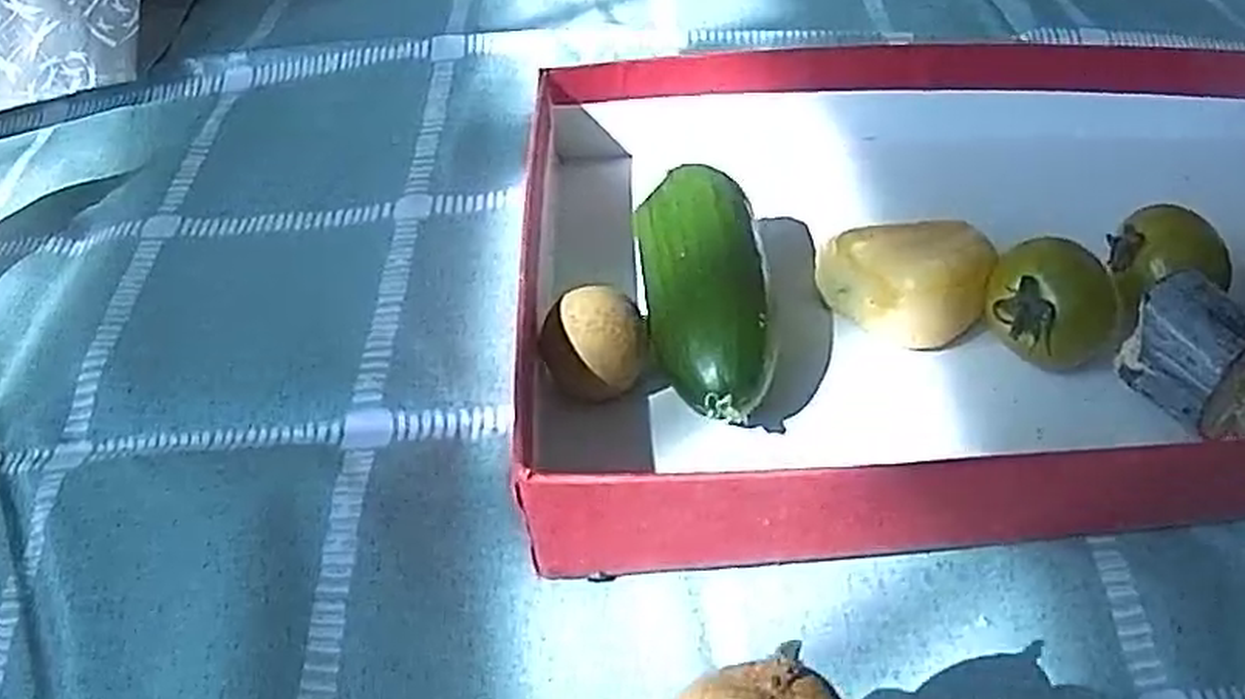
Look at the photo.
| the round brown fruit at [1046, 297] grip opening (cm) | 4 |
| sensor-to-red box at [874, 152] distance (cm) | 37 |
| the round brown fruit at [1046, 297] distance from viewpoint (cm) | 28 |
